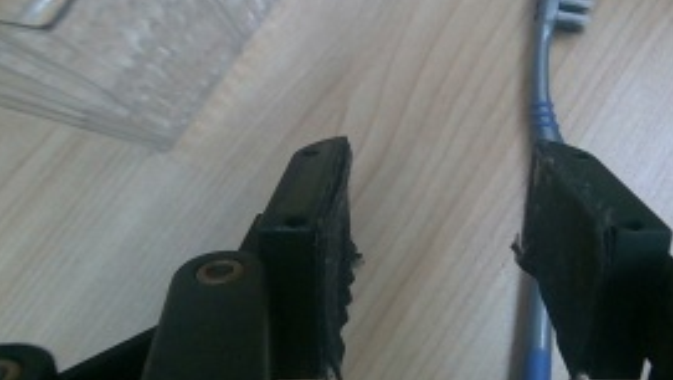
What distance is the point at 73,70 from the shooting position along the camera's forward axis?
0.12 metres

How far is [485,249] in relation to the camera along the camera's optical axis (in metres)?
0.18

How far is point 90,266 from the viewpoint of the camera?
0.636ft

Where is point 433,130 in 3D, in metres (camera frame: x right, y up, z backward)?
(0.034, 0.021, -0.184)

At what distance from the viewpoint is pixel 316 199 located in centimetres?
8.5

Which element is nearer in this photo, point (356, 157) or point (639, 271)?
point (639, 271)

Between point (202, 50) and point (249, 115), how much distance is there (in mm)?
30

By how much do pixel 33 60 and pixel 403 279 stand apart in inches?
4.77

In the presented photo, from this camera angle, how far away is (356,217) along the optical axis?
18.4 centimetres

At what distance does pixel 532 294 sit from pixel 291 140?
9.7 cm

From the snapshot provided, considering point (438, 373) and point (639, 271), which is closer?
point (639, 271)

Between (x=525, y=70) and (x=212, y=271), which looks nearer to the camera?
(x=212, y=271)

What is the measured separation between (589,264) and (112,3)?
11.2 centimetres

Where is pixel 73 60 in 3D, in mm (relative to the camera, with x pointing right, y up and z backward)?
(-58, 29, -123)

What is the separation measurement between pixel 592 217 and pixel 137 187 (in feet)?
0.52

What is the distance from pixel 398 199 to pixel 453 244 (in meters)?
0.02

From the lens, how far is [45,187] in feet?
0.65

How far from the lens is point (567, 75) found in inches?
7.08

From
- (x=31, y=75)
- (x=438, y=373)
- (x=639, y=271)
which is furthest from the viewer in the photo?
(x=438, y=373)

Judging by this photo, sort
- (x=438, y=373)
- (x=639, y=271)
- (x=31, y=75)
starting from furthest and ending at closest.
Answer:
(x=438, y=373) > (x=31, y=75) > (x=639, y=271)

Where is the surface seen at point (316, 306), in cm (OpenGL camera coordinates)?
(-0.3, -1.7, -7.9)

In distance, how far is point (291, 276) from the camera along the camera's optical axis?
0.08 meters

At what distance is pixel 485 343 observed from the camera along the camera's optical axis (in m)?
0.17
